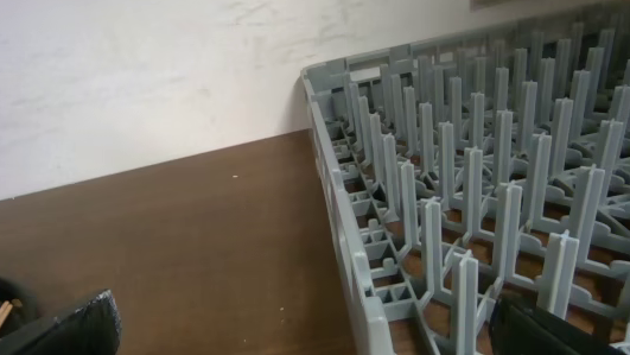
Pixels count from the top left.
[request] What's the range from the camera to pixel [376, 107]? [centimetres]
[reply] The camera depth at pixel [376, 107] is 57.5cm.
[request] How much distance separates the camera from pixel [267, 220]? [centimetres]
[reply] The estimated depth of pixel [267, 220] from the camera is 43.9cm.
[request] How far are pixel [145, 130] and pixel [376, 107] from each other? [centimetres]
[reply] Straight-line distance, pixel [145, 130] to pixel [376, 107]: 35.7cm.
